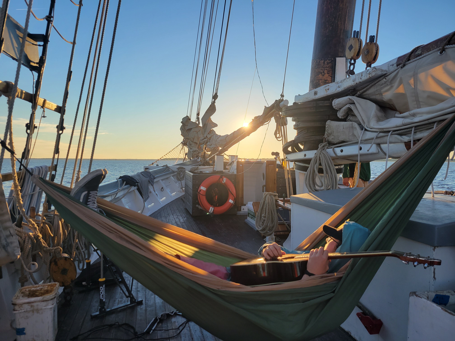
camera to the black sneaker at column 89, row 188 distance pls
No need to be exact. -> 192 cm
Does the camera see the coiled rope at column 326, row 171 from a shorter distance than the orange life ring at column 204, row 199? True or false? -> True
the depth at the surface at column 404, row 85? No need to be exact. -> 216 cm
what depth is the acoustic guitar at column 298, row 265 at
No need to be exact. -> 160 cm
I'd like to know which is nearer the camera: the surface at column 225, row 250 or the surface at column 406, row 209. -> The surface at column 406, row 209
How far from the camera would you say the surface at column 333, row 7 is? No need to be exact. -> 319 cm
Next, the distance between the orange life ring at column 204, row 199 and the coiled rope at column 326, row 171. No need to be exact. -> 252 cm
